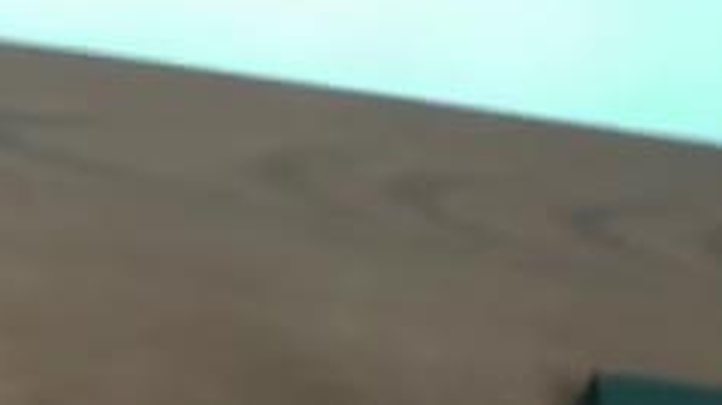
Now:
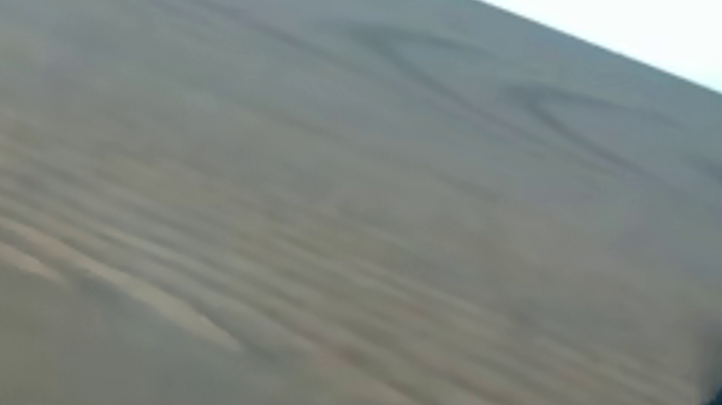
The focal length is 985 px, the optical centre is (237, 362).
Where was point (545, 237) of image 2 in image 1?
[426, 333]
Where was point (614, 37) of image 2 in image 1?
[491, 93]
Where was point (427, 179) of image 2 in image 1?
[333, 304]
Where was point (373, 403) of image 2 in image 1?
out of view
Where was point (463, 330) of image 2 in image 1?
out of view
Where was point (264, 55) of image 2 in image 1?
[199, 219]
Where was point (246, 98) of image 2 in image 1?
[189, 268]
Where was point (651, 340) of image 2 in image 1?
out of view
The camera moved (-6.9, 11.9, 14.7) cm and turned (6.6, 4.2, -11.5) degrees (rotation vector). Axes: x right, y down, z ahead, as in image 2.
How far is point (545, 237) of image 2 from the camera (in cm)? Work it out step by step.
Same point in image 1: (426, 333)
Lens distortion: small
With the camera's turn undone = (426, 333) rotated by (-6.6, -4.2, 11.5) degrees = (344, 477)
Shift in y = 477 - 237 = 240 px
Pixels from centre = 477 - 362 = 115 px
Depth = (focal length * move down - pixels from centre * move ahead) / shift = (985 * 11.9 - 115 * 14.7) / 240 = (11721.5 - 1690.5) / 240 = 10031 / 240 = 41.8 cm
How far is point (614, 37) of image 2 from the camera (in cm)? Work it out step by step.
Same point in image 1: (491, 93)
Lens distortion: small
With the camera's turn undone = (491, 93) rotated by (-6.6, -4.2, 11.5) degrees = (446, 261)
Shift in y = 261 - 37 = 224 px
Pixels from centre = 261 - 362 = -101 px
Depth = (focal length * move down - pixels from centre * move ahead) / shift = (985 * 11.9 - (-101) * 14.7) / 224 = (11721.5 - (-1484.7)) / 224 = 13206.2 / 224 = 59.0 cm
